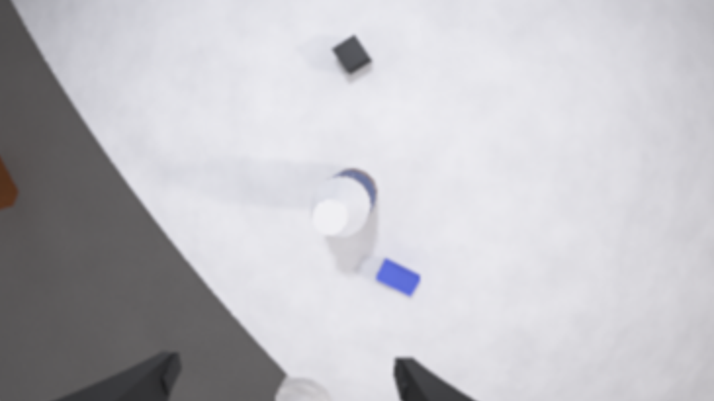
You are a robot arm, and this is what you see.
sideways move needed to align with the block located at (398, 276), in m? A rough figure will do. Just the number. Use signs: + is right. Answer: 0.11
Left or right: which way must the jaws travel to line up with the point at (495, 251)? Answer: right
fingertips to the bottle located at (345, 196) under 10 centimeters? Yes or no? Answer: no
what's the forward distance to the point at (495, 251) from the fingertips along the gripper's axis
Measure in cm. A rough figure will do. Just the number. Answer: 33
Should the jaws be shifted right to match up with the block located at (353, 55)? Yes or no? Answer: yes
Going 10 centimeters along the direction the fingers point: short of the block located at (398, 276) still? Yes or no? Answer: yes
